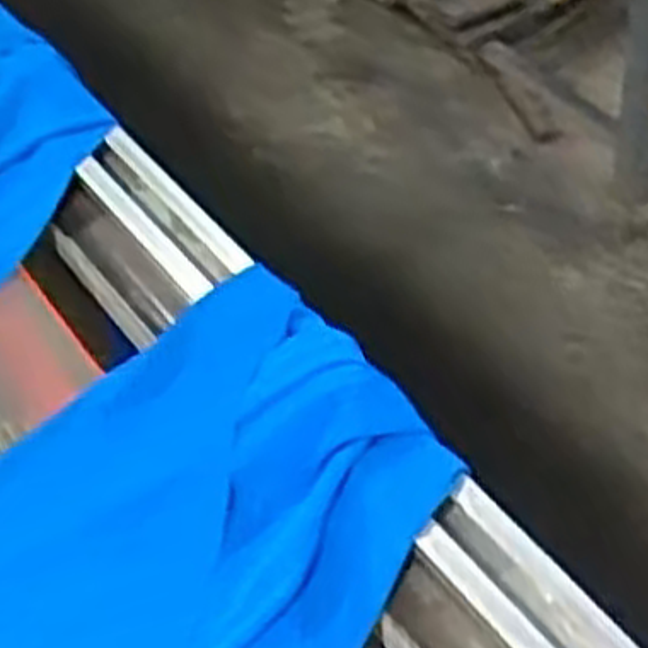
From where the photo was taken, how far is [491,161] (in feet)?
6.74

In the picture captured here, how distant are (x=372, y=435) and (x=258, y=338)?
0.10 metres

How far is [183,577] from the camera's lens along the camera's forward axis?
2.316 ft

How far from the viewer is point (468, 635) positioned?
0.68m

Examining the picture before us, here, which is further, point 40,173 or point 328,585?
point 40,173

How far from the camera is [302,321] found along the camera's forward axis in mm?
790

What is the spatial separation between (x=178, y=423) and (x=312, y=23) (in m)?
1.78

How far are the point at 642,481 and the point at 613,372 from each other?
0.562 feet

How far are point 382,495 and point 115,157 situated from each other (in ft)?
1.20

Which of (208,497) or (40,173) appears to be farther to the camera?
(40,173)

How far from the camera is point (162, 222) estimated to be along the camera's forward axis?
0.92 m

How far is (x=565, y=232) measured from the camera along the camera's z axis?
1.90m

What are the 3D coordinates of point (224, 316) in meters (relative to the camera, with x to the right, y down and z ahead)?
(-0.062, -0.005, 0.799)

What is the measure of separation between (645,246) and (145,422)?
1.33 metres

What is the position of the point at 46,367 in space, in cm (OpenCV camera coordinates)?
(-18.6, 2.9, 85.9)

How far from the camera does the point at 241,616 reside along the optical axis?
0.69 meters

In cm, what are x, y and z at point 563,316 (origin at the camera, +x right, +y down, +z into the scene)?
(35.1, -1.1, 187.1)

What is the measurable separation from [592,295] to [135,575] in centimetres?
130.2

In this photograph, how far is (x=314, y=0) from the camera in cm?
244.8

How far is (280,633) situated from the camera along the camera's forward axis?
2.244 feet
